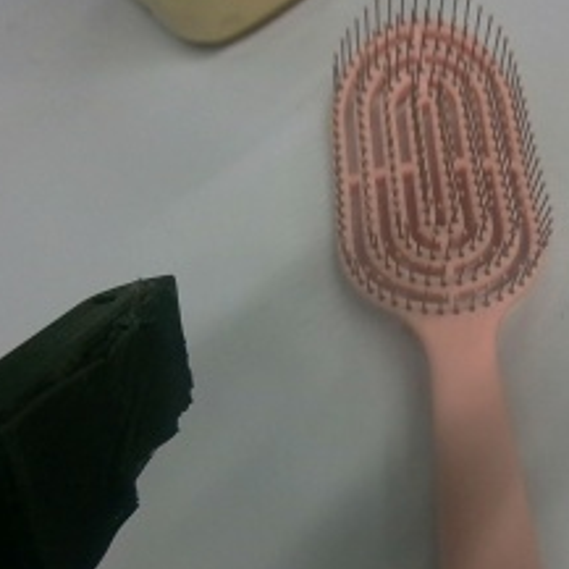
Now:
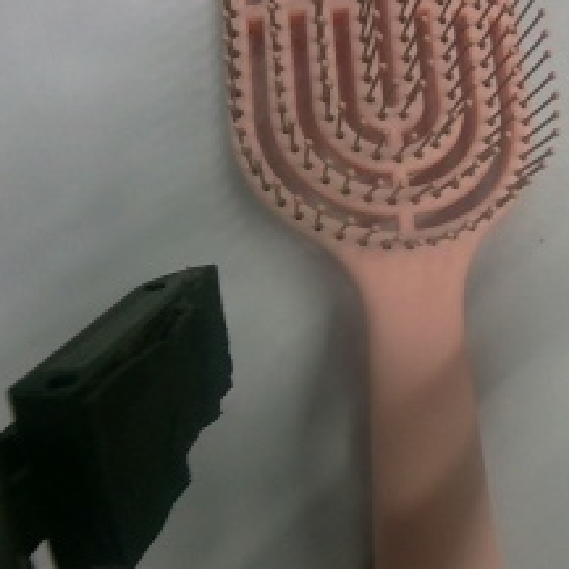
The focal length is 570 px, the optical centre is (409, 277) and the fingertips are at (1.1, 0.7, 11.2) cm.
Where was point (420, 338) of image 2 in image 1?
[466, 376]
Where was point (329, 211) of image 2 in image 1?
[401, 293]
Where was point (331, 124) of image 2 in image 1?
[402, 240]
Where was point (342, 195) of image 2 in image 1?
[410, 283]
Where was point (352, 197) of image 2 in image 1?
[417, 284]
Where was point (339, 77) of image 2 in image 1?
[407, 211]
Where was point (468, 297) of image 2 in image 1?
[502, 352]
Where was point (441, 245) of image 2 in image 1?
[479, 310]
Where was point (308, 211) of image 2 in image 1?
[387, 294]
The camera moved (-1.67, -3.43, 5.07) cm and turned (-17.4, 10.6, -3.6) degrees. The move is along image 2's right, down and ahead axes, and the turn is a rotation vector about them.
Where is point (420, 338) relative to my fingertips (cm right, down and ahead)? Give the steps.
In image 1: (466, 376)
Lens distortion: small
Without the rotation = (466, 376) rotated by (17.4, -10.6, 3.6) degrees = (359, 201)
Parallax in y = 201 − 338 = -137 px
Pixels from centre = 201 − 277 = -76 px
Depth = (focal length × move down − pixels from centre × move ahead) ÷ parallax = (570 × (-3.43) − (-76) × 5.07) ÷ (-137) = (-1955.1 − (-385.32)) ÷ (-137) = -1569.78 ÷ (-137) = 11.5 cm
Right of the camera = (x − centre x) × depth ÷ focal length = (420 − 409) × 11.5 ÷ 570 = 0.2 cm
Down from the camera = (y − centre y) × depth ÷ focal length = (338 − 277) × 11.5 ÷ 570 = 1.2 cm
Offset = (right, down, depth) − fingertips = (0.2, 1.2, 11.5) − (1.1, 0.7, 11.2) = (-0.9, 0.5, 0.3) cm
Would closing now pinch that exact spot? yes
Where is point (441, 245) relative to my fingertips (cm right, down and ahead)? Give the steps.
In image 1: (479, 310)
Lens distortion: small
Without the rotation = (479, 310) rotated by (17.4, -10.6, 3.6) degrees = (376, 135)
Parallax in y = 135 − 245 = -110 px
Pixels from centre = 135 − 277 = -142 px
Depth = (focal length × move down − pixels from centre × move ahead) ÷ parallax = (570 × (-3.43) − (-142) × 5.07) ÷ (-110) = (-1955.1 − (-719.94)) ÷ (-110) = -1235.16 ÷ (-110) = 11.2 cm
Right of the camera = (x − centre x) × depth ÷ focal length = (441 − 409) × 11.2 ÷ 570 = 0.6 cm
Down from the camera = (y − centre y) × depth ÷ focal length = (245 − 277) × 11.2 ÷ 570 = -0.6 cm
Offset = (right, down, depth) − fingertips = (0.6, -0.6, 11.2) − (1.1, 0.7, 11.2) = (-0.5, -1.3, 0.0) cm
Would closing now pinch that exact spot? maybe
